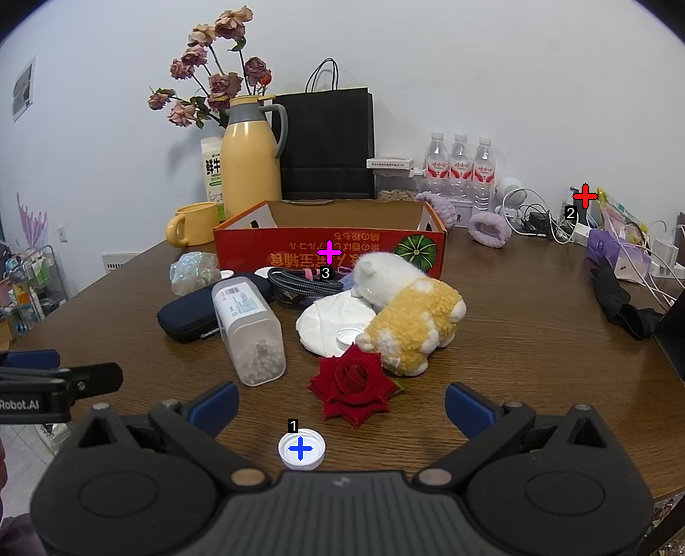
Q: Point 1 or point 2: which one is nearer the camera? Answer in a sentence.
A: From the camera's viewpoint, the closer of point 1 and point 2 is point 1.
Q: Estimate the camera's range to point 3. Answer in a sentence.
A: Judging by eye, point 3 is 42.5 centimeters from the camera.
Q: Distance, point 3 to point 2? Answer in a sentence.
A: The distance of point 3 from point 2 is about 80.8 centimeters.
